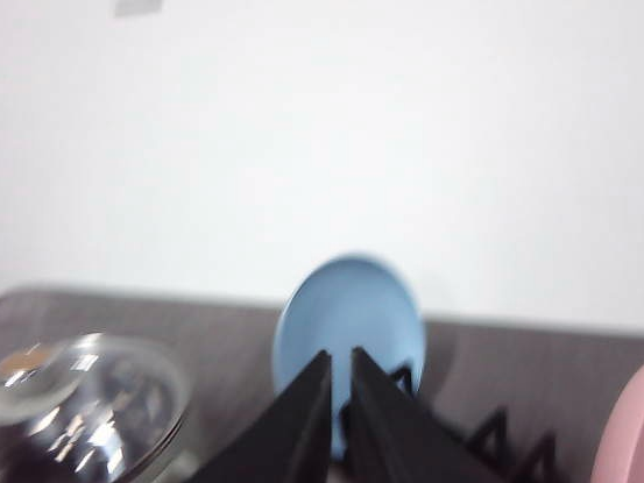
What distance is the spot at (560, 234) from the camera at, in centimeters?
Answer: 69.5
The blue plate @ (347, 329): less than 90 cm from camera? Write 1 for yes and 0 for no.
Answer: 1
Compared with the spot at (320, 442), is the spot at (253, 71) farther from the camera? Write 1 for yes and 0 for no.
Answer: 1
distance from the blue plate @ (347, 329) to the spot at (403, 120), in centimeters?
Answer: 30.9
